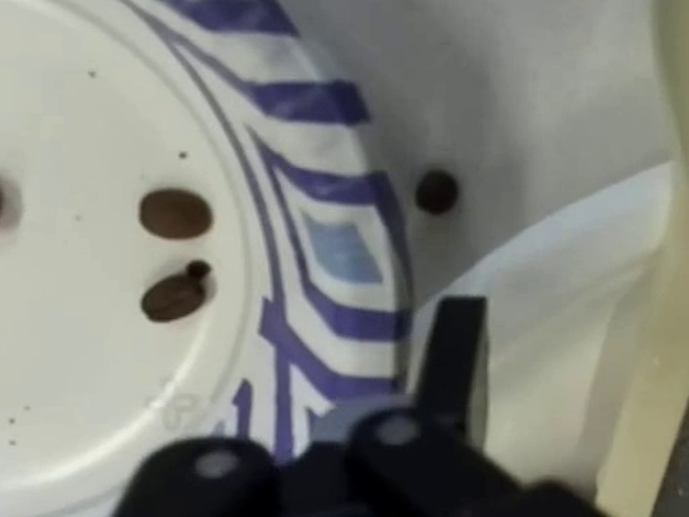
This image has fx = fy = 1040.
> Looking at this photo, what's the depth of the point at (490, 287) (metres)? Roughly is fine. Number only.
0.18
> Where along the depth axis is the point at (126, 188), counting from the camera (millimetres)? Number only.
181
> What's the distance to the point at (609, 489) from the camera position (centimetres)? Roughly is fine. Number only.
19
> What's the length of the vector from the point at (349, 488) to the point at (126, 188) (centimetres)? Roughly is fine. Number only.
8
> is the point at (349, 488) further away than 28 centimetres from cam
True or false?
false
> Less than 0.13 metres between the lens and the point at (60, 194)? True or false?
false
